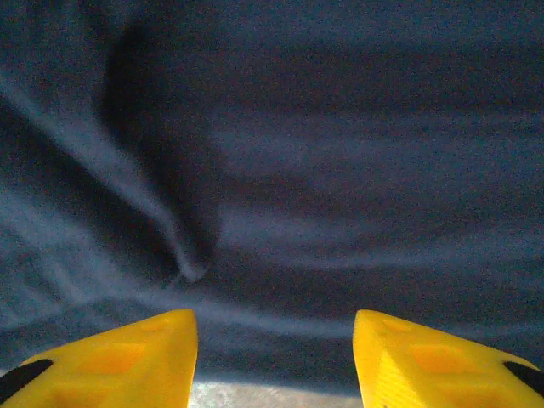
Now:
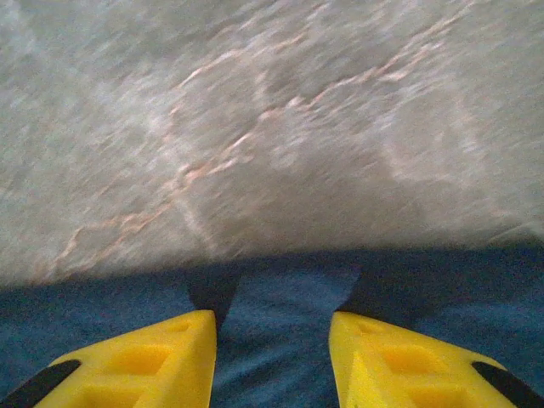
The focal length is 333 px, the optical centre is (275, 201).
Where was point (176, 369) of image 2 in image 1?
on the gripper
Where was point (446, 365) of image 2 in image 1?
on the gripper
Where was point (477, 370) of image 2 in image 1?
on the gripper
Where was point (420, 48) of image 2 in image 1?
out of view
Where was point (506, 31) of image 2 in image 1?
out of view
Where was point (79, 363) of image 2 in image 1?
on the gripper
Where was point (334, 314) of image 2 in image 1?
on the gripper
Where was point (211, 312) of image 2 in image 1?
on the gripper
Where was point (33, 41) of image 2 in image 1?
out of view
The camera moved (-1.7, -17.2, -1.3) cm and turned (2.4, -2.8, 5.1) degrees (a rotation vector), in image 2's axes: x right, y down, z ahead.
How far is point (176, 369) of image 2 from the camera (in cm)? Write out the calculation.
Match in image 1: it moves with the camera, so can't triangulate
Depth ≈ 6.1 cm
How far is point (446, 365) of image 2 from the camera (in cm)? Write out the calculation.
Match in image 1: it moves with the camera, so can't triangulate
Depth ≈ 6.3 cm
